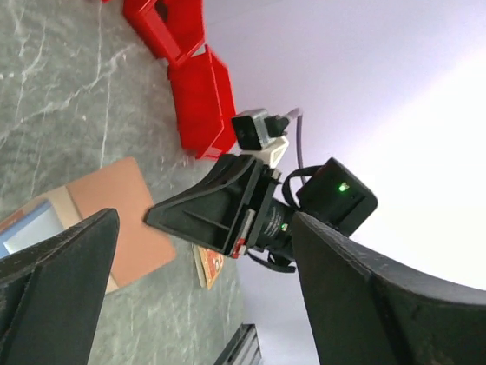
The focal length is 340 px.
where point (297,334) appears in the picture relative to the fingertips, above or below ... Below.
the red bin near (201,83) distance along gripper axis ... 389 millimetres.
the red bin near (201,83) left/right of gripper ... Left.
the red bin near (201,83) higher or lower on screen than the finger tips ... Higher.
